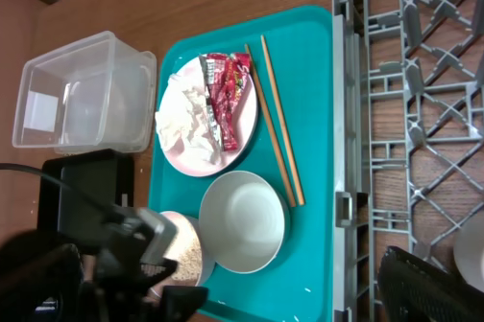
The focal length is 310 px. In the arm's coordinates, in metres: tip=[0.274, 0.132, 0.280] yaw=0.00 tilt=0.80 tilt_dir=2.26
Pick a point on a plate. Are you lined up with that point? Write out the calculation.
Plate: at (194, 168)
Going straight down, the gripper lands at: (373, 217)
Offset right in the picture: about -0.243 m
Offset up in the picture: about 0.063 m
Picture right, in the arm's axes = (cos(yaw), sin(yaw)) = (cos(0.00), sin(0.00)) = (1.000, 0.000)
Picture up, in the arm's axes = (-sin(yaw), cos(yaw)) = (0.000, 1.000)
Move = offset right * picture right + offset up * picture up = -0.243 * (1.000, 0.000) + 0.063 * (0.000, 1.000) = (-0.243, 0.063) m
Target = tip + move = (0.274, 0.132) + (-0.243, 0.063) = (0.031, 0.195) m
Length of the move = sqrt((-0.243)^2 + 0.063^2) = 0.251 m
Lined up (within 0.02 m)? 0.251 >= 0.02, so no
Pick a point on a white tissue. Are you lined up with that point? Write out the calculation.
White tissue: at (181, 120)
Going straight down, the gripper lands at: (373, 217)
Offset right in the picture: about -0.267 m
Offset up in the picture: about 0.138 m
Picture right, in the arm's axes = (cos(yaw), sin(yaw)) = (cos(0.00), sin(0.00)) = (1.000, 0.000)
Picture up, in the arm's axes = (-sin(yaw), cos(yaw)) = (0.000, 1.000)
Move = offset right * picture right + offset up * picture up = -0.267 * (1.000, 0.000) + 0.138 * (0.000, 1.000) = (-0.267, 0.138) m
Target = tip + move = (0.274, 0.132) + (-0.267, 0.138) = (0.007, 0.270) m
Length of the move = sqrt((-0.267)^2 + 0.138^2) = 0.301 m
Lined up (within 0.02 m)? 0.301 >= 0.02, so no
